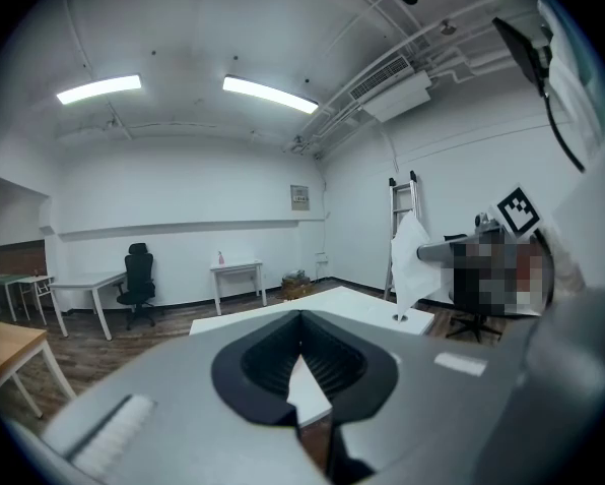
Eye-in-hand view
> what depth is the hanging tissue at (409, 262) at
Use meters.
about 0.227m
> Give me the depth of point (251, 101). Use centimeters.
about 164.9cm
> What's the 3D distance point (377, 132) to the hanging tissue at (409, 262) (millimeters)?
about 2711mm
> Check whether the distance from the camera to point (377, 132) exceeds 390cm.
no
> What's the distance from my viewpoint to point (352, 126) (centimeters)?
about 226.7cm
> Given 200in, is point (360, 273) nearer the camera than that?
yes
